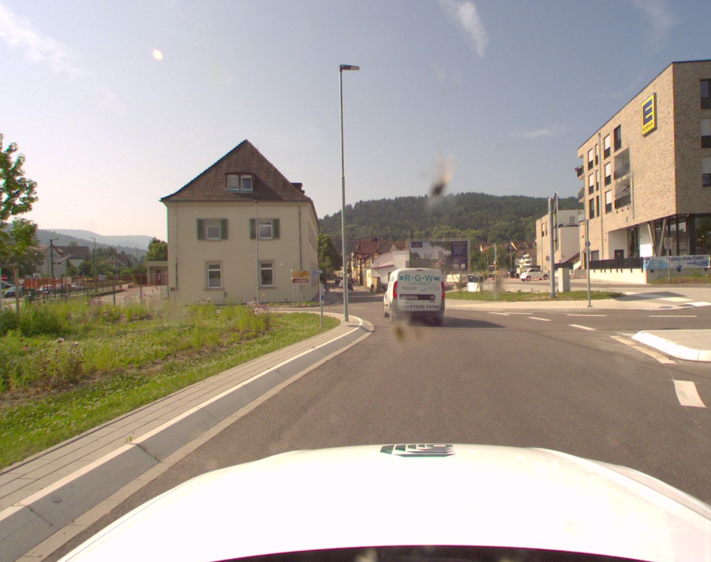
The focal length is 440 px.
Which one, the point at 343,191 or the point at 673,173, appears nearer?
the point at 343,191

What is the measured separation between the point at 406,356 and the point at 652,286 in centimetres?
2743

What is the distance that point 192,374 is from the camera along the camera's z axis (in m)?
6.76

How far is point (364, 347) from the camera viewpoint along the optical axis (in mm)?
9597

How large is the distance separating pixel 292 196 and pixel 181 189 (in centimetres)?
909

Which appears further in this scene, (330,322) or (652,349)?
(330,322)

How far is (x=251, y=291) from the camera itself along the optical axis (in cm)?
3868

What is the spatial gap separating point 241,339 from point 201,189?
30.6m

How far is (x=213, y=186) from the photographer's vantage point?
129 ft

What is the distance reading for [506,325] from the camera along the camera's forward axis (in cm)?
1404

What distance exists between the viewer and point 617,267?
3695 centimetres

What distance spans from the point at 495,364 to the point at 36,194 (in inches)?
565

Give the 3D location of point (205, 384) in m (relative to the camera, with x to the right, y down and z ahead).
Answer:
(-1.90, 1.32, 6.06)

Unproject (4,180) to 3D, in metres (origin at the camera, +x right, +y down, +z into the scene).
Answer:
(-9.65, -2.79, 13.70)

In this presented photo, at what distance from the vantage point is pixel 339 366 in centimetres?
766

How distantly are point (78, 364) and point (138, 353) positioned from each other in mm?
2302

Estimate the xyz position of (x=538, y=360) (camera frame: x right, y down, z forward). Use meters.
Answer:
(3.40, 1.46, 7.85)

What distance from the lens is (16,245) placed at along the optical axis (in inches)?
559

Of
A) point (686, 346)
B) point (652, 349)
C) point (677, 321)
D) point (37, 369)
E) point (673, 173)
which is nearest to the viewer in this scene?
point (37, 369)

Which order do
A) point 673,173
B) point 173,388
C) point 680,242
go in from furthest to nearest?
1. point 673,173
2. point 680,242
3. point 173,388

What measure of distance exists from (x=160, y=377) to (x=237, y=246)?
105ft

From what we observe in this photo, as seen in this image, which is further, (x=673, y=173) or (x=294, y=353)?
(x=673, y=173)

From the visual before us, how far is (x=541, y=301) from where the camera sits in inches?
891
